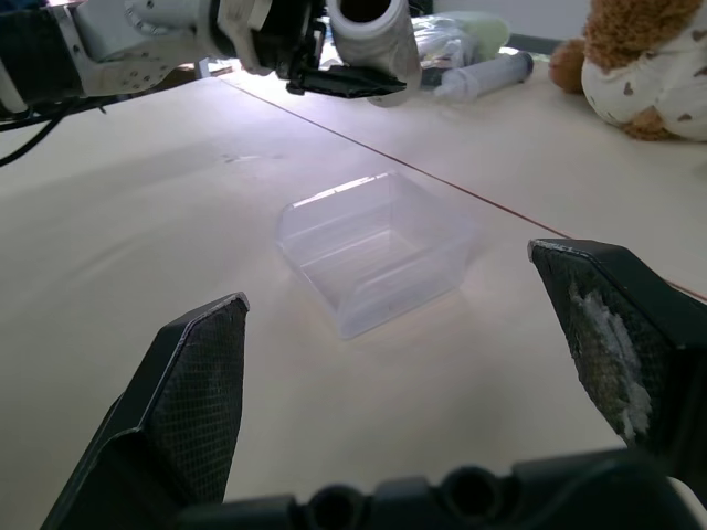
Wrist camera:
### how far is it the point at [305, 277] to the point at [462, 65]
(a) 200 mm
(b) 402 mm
b

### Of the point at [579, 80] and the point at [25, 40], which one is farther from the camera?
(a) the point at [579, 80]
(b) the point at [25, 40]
a

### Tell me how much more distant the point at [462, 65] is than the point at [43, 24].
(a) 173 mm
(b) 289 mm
b

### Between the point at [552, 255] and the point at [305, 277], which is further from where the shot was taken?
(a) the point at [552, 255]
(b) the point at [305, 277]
b

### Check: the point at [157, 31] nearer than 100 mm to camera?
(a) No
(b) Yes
a

